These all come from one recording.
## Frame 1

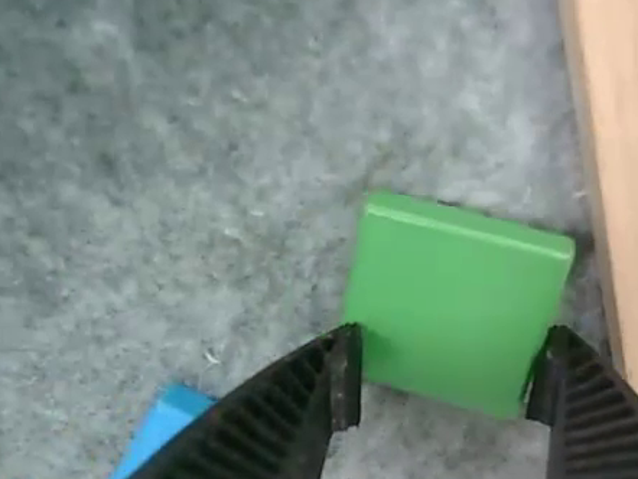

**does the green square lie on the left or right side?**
Right.

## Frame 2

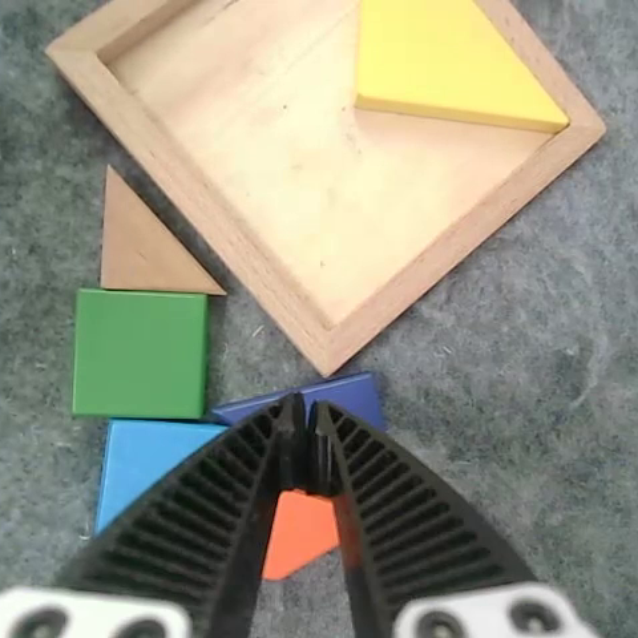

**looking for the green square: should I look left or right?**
Left.

